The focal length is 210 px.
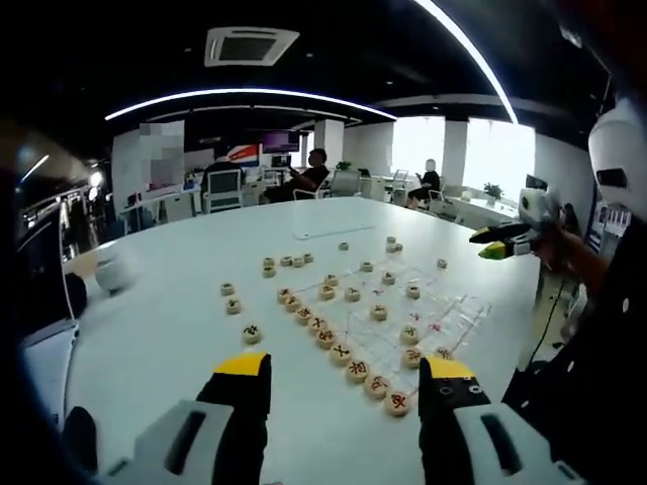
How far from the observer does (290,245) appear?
553mm

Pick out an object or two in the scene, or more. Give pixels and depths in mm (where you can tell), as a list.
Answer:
- clear chessboard sheet (430, 316)
- white table (181, 333): 235 mm

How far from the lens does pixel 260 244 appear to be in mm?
554

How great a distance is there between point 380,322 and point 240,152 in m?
6.32

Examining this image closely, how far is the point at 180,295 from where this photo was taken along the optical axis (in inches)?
12.43

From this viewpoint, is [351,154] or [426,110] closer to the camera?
[426,110]

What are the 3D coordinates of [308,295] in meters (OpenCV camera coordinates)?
(-0.051, 0.058, 0.353)

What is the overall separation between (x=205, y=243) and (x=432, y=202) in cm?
411.8

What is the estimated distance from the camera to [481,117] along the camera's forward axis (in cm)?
282.3

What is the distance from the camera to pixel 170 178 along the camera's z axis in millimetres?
2529

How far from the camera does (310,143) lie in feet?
19.31

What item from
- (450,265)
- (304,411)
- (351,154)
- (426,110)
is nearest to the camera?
(304,411)

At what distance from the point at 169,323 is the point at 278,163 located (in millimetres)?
3317

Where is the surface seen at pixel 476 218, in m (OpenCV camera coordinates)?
(1.683, -0.517, 2.187)

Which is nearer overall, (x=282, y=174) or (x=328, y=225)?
(x=328, y=225)

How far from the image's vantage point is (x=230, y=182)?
229.1 cm

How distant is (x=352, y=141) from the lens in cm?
585.1

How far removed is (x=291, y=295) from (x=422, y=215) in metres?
0.84
